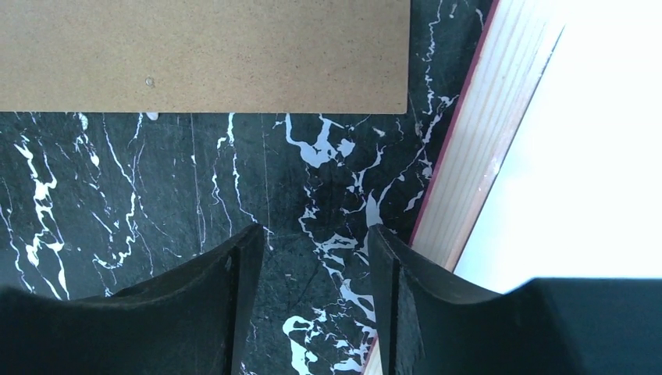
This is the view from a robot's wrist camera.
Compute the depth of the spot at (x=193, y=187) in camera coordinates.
Depth: 0.175 m.

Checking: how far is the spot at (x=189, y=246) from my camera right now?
Close to 0.195 m.

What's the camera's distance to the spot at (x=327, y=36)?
Approximately 0.124 m.

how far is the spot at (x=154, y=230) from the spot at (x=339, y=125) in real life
It's about 0.133 m.

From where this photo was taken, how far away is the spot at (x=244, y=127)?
Maybe 0.151 m.

